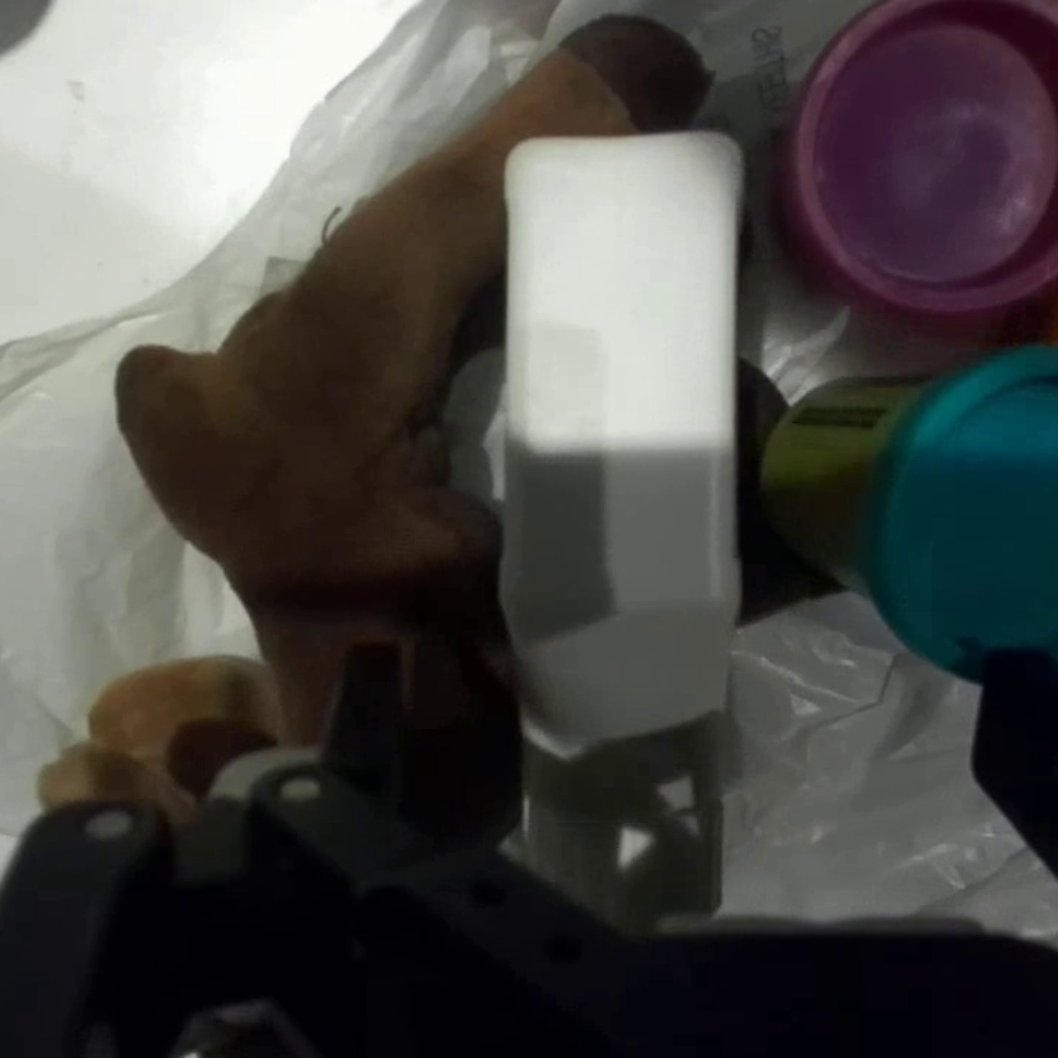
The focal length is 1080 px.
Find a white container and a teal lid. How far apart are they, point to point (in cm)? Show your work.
White container: pixel (619, 575), depth ≈ 14.7 cm
Teal lid: pixel (1030, 512), depth ≈ 15.1 cm
Gap across the image ≈ 5.9 cm
Depth gap = 15.1 - 14.7 = 0.4 cm
Straight-line distance = sqrt(gap across the image^2 + depth gap^2) = sqrt(5.9^2 + 0.4^2) = 5.9 cm
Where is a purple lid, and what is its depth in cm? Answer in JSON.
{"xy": [958, 137], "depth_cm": 16.8}
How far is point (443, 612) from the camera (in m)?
0.186
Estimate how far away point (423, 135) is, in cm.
18.5
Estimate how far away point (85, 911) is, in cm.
9.5
